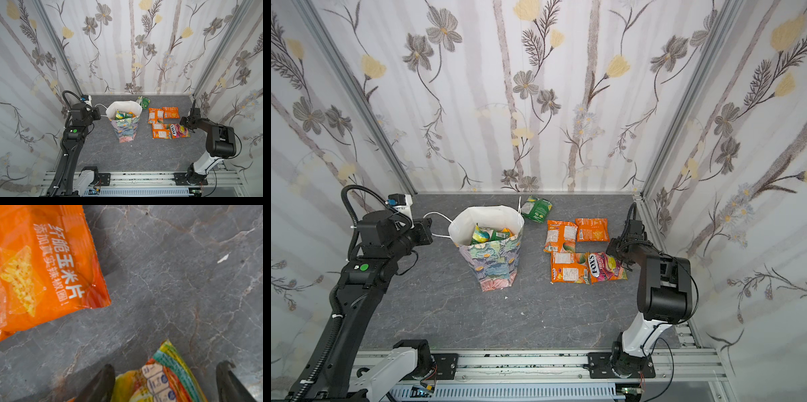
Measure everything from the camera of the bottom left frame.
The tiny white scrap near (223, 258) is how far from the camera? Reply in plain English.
Close to 0.097 m.
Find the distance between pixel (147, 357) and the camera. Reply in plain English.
I'd say 0.122 m.
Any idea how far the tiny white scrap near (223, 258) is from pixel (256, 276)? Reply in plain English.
They're about 0.024 m apart.
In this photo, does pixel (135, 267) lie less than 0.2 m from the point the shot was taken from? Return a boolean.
true
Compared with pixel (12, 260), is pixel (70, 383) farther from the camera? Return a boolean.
true
